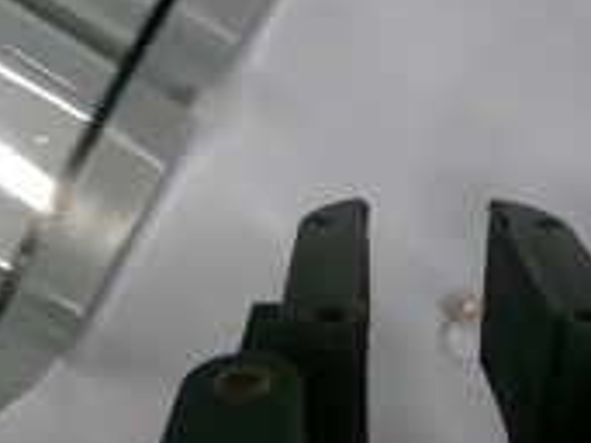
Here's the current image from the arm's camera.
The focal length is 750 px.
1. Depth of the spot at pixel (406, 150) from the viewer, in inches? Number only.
5.3
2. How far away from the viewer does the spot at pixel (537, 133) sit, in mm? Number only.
132
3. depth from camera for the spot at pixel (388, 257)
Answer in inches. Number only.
5.4
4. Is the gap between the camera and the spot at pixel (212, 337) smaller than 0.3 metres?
Yes
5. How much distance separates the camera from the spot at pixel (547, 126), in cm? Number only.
13.1
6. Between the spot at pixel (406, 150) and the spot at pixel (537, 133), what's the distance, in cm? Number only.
2.4
